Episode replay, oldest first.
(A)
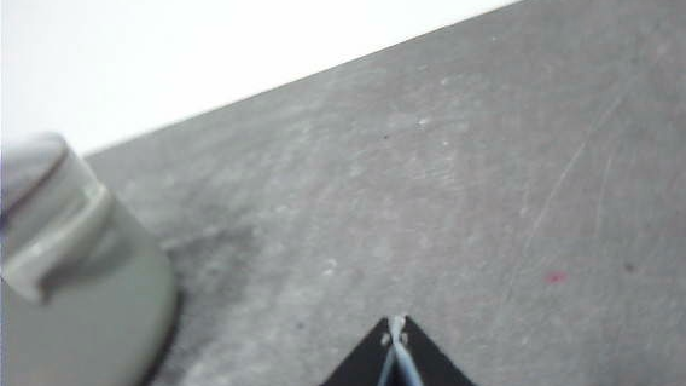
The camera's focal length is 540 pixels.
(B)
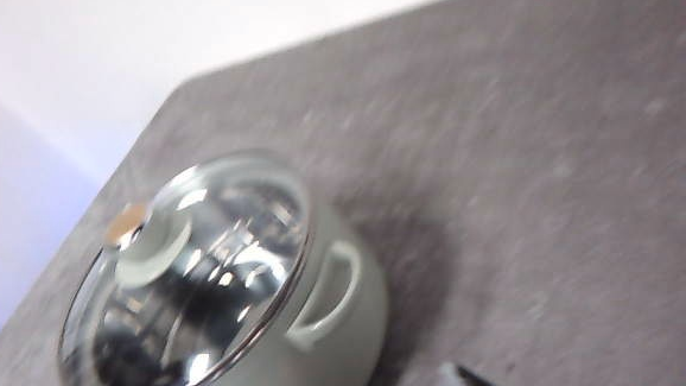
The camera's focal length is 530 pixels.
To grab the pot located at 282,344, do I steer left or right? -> left
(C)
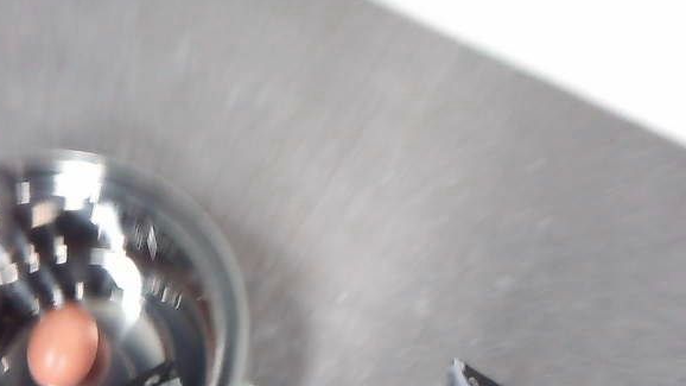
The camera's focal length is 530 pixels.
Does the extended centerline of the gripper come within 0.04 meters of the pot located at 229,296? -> no
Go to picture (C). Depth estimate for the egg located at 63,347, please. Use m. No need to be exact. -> 0.36
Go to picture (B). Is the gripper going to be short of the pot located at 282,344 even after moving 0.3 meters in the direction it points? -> no
